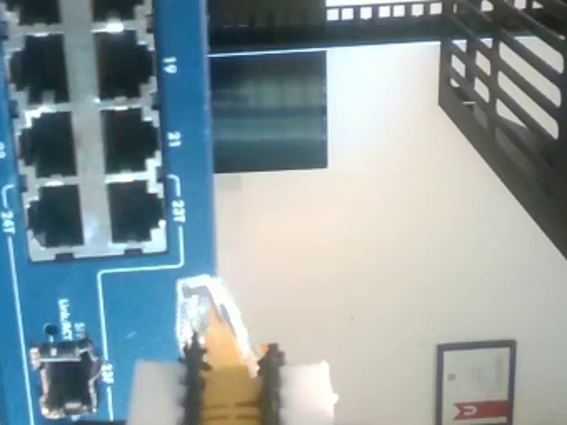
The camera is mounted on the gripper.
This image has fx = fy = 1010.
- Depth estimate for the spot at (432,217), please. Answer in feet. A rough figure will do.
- 9 feet
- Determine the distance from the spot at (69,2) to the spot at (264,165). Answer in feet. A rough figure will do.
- 8 feet
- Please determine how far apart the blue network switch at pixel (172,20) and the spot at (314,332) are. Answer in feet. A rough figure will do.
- 9 feet
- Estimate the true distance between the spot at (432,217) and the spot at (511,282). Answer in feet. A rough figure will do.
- 1 foot
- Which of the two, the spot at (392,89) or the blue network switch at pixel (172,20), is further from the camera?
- the spot at (392,89)
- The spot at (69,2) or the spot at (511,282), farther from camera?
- the spot at (511,282)
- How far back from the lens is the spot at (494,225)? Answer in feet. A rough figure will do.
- 10 feet
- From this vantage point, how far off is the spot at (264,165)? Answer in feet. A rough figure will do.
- 9 feet
